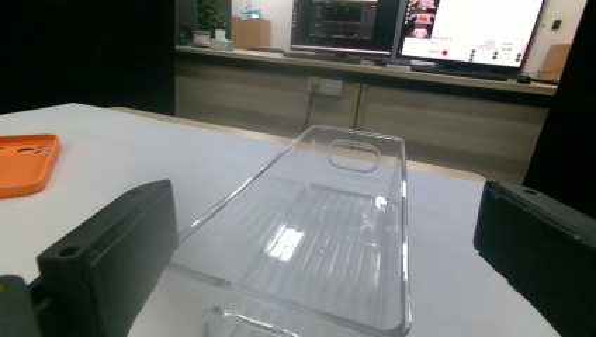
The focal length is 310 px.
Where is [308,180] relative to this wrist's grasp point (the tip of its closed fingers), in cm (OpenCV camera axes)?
(0.4, 0.8, 24.9)

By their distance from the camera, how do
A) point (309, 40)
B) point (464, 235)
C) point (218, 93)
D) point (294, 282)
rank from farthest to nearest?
1. point (309, 40)
2. point (218, 93)
3. point (464, 235)
4. point (294, 282)

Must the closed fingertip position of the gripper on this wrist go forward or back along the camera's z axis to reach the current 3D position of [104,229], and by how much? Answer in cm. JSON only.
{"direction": "back", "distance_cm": 5.3}

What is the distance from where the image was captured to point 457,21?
1.54 meters

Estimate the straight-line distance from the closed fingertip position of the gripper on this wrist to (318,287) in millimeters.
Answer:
129

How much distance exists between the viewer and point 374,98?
149.3 cm

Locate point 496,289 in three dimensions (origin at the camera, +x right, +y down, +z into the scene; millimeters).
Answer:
(150, 92, 228)

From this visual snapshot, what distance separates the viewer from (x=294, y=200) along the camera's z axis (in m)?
0.32

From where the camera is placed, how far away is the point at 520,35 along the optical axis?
1.47 meters

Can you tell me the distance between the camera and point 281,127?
5.403 ft

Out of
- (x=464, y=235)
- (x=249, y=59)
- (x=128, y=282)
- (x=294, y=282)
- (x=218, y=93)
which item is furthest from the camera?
(x=218, y=93)

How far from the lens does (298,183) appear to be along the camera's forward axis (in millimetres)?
322

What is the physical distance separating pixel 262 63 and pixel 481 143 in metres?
1.06

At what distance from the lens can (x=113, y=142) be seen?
442 millimetres

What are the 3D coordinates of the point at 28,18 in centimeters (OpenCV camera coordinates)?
(-102.7, -57.0, 116.3)

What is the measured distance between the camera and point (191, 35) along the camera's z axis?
209.2 centimetres

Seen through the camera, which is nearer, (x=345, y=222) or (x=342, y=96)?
(x=345, y=222)

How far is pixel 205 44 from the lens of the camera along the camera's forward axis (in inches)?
76.88

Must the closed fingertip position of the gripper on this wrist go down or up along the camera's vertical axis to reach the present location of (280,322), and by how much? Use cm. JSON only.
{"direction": "down", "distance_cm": 4.9}

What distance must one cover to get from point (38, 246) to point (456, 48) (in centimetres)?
182.5

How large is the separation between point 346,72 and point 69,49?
47.23 inches

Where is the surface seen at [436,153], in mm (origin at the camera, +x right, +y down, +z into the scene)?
(683, -69, 1496)

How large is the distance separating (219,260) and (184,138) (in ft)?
1.14

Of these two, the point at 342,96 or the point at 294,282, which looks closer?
the point at 294,282

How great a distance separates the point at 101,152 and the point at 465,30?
1.73 m

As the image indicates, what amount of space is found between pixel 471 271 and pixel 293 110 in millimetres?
1416

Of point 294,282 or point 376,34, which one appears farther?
point 376,34
